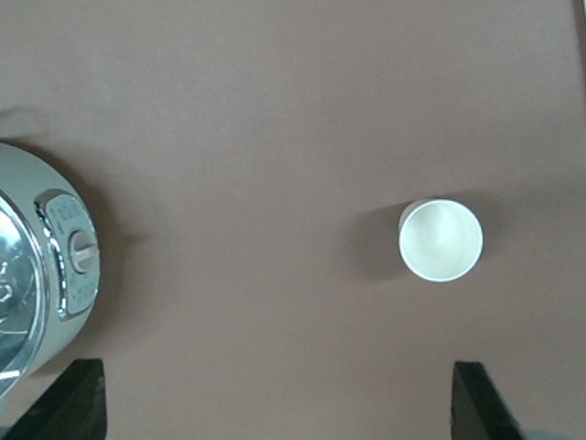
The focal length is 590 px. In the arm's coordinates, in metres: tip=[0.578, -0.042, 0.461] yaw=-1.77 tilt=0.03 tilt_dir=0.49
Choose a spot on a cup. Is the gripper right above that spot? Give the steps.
Cup: at (440, 236)
Spot straight below the gripper: (315, 201)
Error right in the picture ~ 0.119 m
Error up in the picture ~ -0.027 m
Picture right, in the arm's axes = (cos(yaw), sin(yaw)) = (cos(-1.77), sin(-1.77)) = (-0.198, -0.980)
Picture up, in the arm's axes = (-sin(yaw), cos(yaw)) = (0.980, -0.198)
Move = error right * picture right + error up * picture up = 0.119 * (-0.198, -0.980) + (-0.027) * (0.980, -0.198) = (-0.050, -0.111) m
Target = tip + move = (0.578, -0.042) + (-0.050, -0.111) = (0.528, -0.153) m
Length of the move = sqrt((-0.050)**2 + (-0.111)**2) = 0.122 m
Lined up (within 0.02 m)? 0.122 >= 0.02, so no
